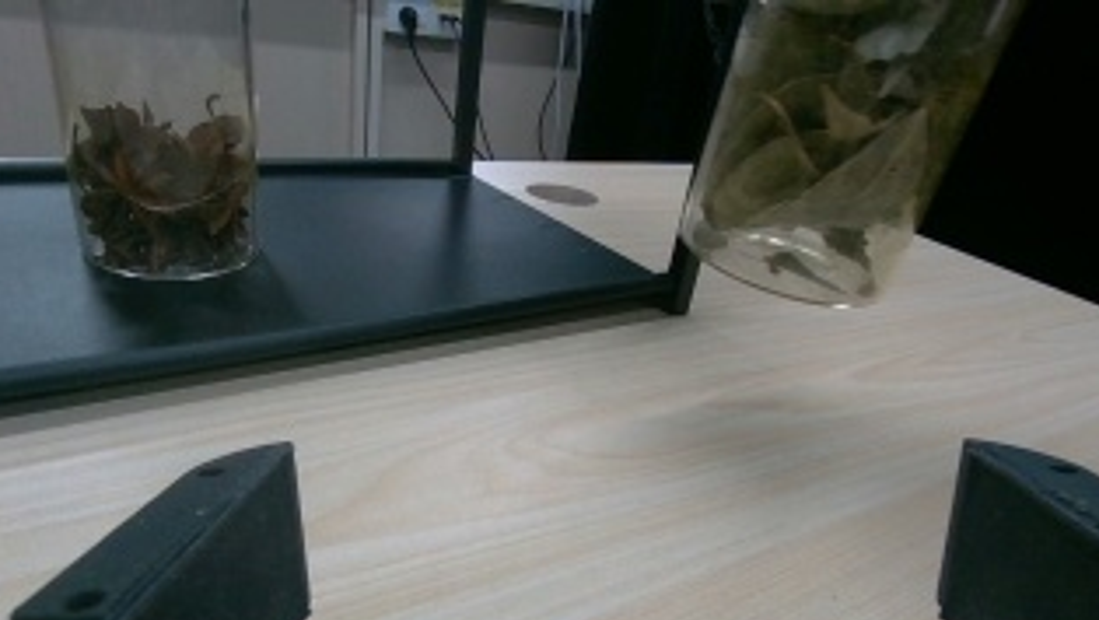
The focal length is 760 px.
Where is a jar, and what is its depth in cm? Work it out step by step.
Position in the image: (859, 75)
Edges: (731, 71), (943, 170)
Apparent size = √((943 - 731)² + (170 - 71)²) = 234 px
Physical size ≈ 6.3 cm
Depth = focal length × physical size / apparent size = 760 × 6.3 / 234 = 20.5 cm
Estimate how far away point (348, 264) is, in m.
0.320
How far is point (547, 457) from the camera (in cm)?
23.5
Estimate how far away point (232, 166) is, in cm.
27.6
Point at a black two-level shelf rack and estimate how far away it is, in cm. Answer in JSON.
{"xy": [407, 253], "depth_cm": 34.0}
